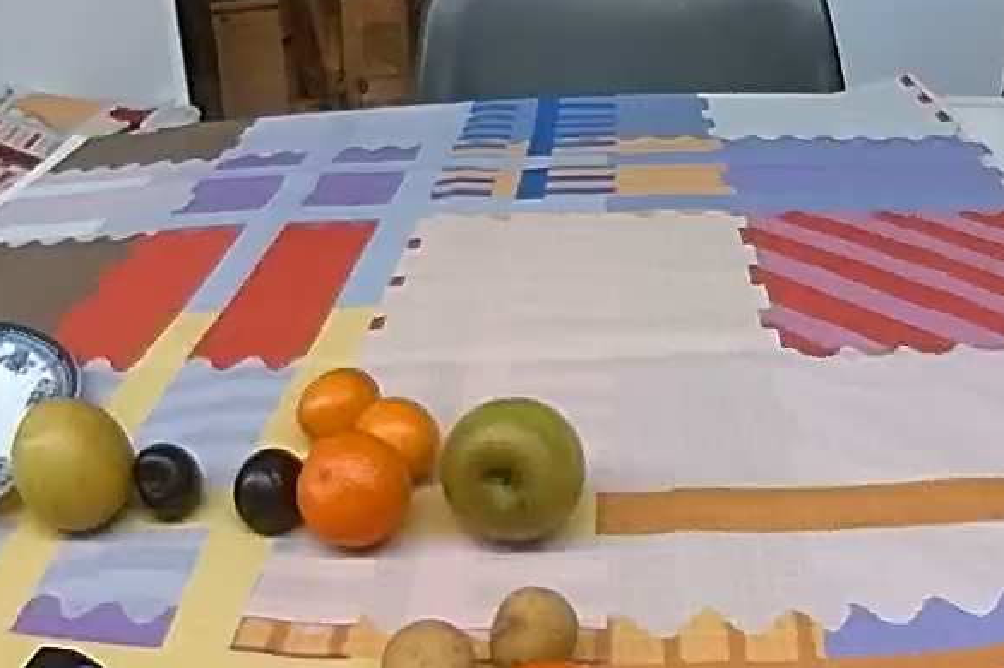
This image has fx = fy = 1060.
[request] Which side should I shove the yellow pear from, left or right, so it slides out of the frame across the more distant side edge?
[reply] left
[request] Poking the yellow pear so it drifts toward the green apple: right or left side, as the camera sees it?
[reply] left
